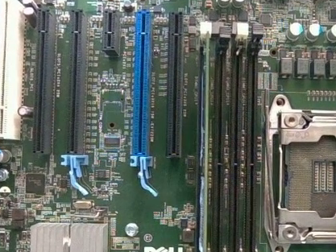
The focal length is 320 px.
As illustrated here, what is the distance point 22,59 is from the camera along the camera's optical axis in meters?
0.216

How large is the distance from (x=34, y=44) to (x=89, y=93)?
0.159 ft

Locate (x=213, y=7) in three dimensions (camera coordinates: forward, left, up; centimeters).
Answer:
(21.4, -3.1, 7.8)

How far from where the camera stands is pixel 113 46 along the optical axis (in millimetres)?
205

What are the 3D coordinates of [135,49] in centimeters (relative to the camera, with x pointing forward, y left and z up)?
(20.7, 2.0, 4.8)

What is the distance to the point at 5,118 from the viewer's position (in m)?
0.200

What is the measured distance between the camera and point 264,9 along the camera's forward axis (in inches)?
8.30

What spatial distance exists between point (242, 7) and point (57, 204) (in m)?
0.176

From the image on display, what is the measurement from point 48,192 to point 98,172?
35mm

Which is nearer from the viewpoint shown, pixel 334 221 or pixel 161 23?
pixel 334 221

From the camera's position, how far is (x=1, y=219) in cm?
20.8

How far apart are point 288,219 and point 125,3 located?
0.173m

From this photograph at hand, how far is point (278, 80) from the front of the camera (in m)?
0.205

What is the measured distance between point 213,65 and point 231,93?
0.073ft

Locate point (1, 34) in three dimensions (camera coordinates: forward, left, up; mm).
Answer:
(206, 100, 55)

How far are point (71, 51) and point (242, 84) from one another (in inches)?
4.32

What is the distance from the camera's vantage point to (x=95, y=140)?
8.25 inches

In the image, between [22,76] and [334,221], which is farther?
[22,76]

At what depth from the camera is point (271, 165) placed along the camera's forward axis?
0.196m

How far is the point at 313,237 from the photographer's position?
0.614 ft
